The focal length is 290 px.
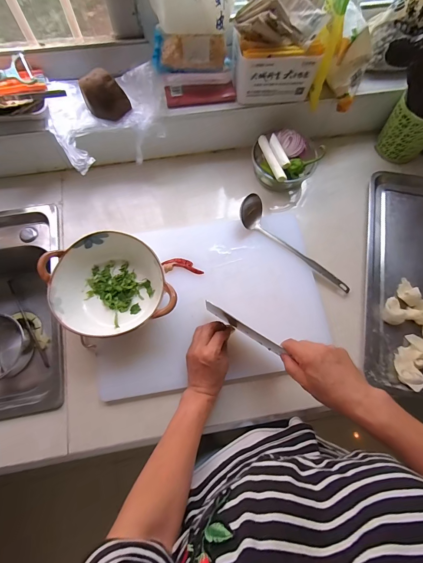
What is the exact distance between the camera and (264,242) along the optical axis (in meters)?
0.60

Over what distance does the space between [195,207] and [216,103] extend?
0.22 m

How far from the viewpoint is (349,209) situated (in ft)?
2.18

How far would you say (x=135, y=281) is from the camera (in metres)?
0.56

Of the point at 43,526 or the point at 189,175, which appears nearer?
the point at 189,175

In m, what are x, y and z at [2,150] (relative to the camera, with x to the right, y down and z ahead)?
(-0.467, -0.293, 0.642)

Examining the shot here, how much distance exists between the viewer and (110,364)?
53.1 cm

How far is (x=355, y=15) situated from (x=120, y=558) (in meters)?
0.83

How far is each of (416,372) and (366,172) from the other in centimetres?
45.3

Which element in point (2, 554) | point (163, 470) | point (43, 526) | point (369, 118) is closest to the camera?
point (163, 470)

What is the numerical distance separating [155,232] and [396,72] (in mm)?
619

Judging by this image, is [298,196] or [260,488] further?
[298,196]

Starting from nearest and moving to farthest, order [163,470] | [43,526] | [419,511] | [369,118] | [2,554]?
1. [419,511]
2. [163,470]
3. [369,118]
4. [2,554]
5. [43,526]

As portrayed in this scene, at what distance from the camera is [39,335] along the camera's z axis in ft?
2.41

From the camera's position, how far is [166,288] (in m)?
0.49

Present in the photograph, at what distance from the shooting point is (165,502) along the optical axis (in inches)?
13.30

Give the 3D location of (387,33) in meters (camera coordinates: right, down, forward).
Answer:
(0.361, -0.510, 0.590)

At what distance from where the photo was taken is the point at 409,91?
57.6 cm

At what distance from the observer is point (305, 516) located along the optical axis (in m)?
0.22

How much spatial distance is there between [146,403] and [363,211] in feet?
2.03

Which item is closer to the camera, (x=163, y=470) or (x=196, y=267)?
(x=163, y=470)

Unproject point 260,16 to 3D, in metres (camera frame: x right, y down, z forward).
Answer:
(0.081, -0.439, 0.476)

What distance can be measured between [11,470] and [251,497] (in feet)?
1.45
